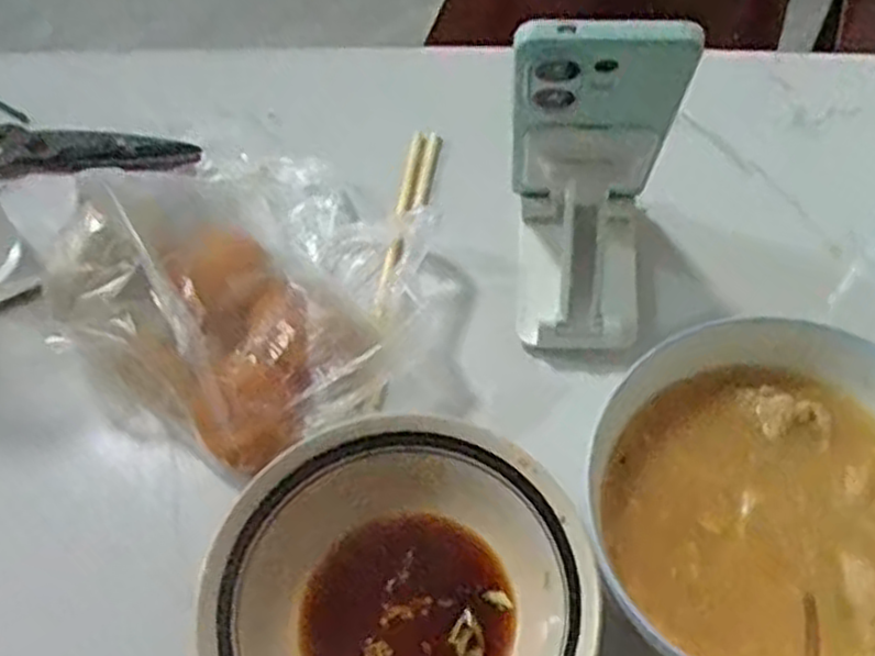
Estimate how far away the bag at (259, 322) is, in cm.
46.4
